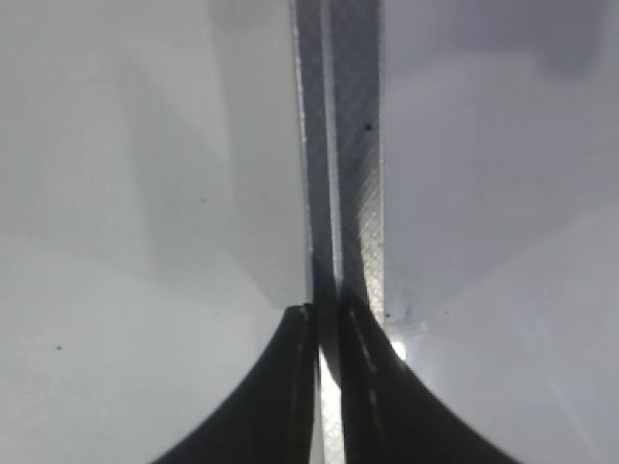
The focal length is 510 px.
Of the two, the spot at (518, 365) and the spot at (402, 99), the one nearest the camera is the spot at (402, 99).
Of the two, the spot at (4, 178) and the spot at (513, 339), the one nearest the camera is the spot at (4, 178).
As far as I can tell, the spot at (92, 239) is 12.6 cm from the camera.
From the camera's viewpoint, the farther of the spot at (271, 33) and the spot at (30, 304) is the spot at (30, 304).
The estimated distance from the spot at (513, 339) to the spot at (402, 99) is 7.6 cm.
The distance separating the spot at (518, 365) and the spot at (4, 178) is roughly 14.1 cm.
